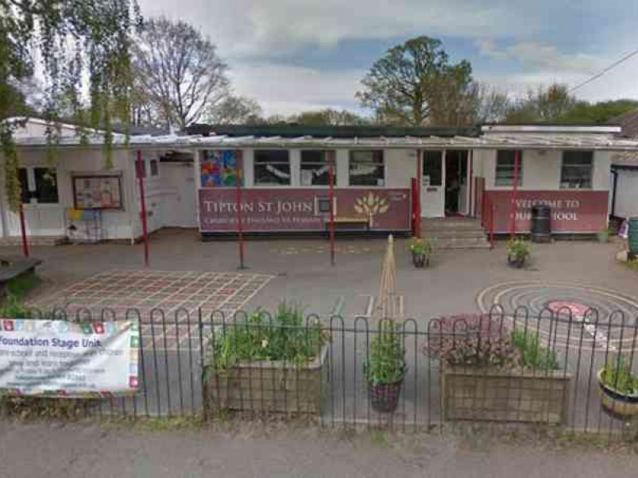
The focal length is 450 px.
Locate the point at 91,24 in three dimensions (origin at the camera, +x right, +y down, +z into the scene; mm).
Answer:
(-3252, -3076, 6269)

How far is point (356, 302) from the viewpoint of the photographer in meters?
7.24

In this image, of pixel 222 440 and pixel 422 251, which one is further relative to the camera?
pixel 422 251

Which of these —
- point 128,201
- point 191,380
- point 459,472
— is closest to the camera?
point 459,472

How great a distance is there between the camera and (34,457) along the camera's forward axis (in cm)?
329

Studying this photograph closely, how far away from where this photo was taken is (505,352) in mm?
3717

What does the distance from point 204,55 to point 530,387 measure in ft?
118

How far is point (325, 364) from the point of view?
4146 millimetres

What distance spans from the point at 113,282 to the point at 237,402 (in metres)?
5.72

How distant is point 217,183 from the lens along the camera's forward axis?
41.9 feet

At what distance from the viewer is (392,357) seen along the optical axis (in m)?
3.87

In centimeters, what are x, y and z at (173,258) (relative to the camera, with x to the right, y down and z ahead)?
(-347, 46, 1056)

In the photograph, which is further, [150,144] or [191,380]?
[150,144]

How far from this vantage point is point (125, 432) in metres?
3.63

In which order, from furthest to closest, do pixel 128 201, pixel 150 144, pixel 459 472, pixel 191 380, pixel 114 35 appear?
pixel 128 201 > pixel 150 144 > pixel 114 35 > pixel 191 380 > pixel 459 472

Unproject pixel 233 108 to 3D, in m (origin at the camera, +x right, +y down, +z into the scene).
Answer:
(-6.99, -10.62, 36.26)

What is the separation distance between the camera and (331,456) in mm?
3366

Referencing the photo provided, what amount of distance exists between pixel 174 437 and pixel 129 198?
32.6ft

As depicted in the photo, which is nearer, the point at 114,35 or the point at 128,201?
the point at 114,35

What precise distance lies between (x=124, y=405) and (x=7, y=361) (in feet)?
3.44

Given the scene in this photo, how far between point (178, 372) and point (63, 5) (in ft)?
17.5

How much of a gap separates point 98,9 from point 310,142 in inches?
176

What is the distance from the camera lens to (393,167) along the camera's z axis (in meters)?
12.8
